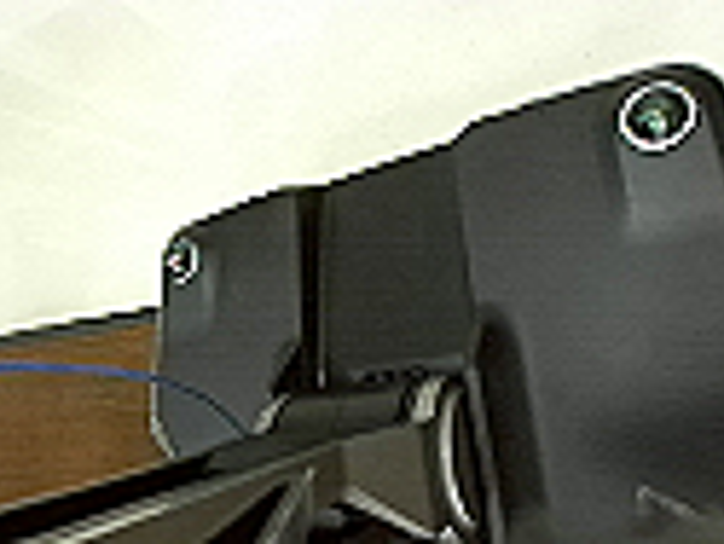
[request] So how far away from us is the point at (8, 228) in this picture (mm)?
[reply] 1389 millimetres
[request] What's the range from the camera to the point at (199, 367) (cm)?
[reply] 62.8 centimetres
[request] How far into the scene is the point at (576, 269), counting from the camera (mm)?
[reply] 422 millimetres
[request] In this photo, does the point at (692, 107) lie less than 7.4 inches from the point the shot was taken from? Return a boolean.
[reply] false
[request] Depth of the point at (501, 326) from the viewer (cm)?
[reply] 43.7 centimetres
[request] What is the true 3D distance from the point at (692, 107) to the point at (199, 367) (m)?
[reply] 0.560 metres
